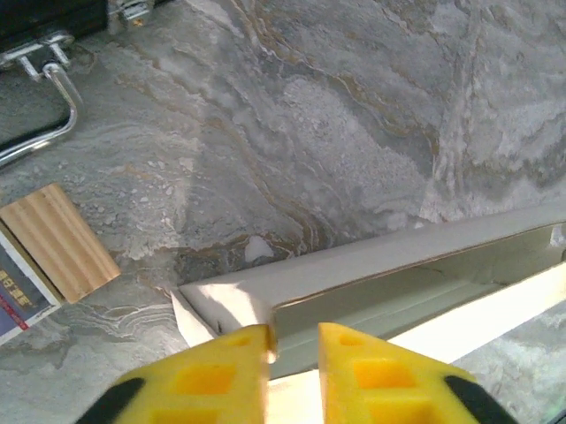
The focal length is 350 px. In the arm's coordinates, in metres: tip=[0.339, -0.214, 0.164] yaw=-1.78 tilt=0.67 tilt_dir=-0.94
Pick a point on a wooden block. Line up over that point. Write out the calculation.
Wooden block: at (44, 220)
Going straight down, the gripper lands at: (186, 274)
Offset right in the picture ≈ -0.076 m
Offset up in the picture ≈ 0.034 m
Picture right, in the arm's axes = (cos(yaw), sin(yaw)) = (cos(-1.78), sin(-1.78)) = (-0.208, -0.978)
Picture up, in the arm's axes = (-sin(yaw), cos(yaw)) = (0.978, -0.208)
Move = offset right × picture right + offset up × picture up = -0.076 × (-0.208, -0.978) + 0.034 × (0.978, -0.208) = (0.049, 0.067) m
Goal = tip + move = (0.339, -0.214) + (0.049, 0.067) = (0.388, -0.147) m
Distance to move = √(0.049² + 0.067²) = 0.083 m
Lined up before the move (within 0.02 m)? 0.083 ≥ 0.02, so no
